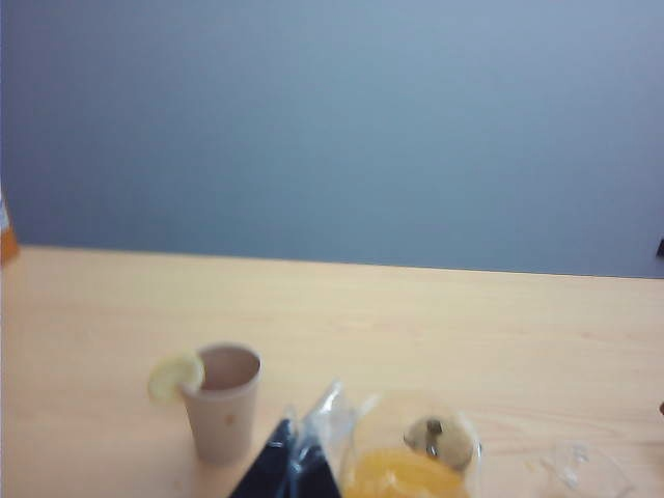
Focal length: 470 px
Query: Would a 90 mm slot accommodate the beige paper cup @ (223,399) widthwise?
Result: yes
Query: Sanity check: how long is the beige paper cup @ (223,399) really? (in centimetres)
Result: 10.9 cm
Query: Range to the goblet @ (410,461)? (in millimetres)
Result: 279 mm
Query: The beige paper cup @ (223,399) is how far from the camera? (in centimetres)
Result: 40.5 cm
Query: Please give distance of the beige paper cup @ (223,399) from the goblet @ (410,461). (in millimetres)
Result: 190 mm
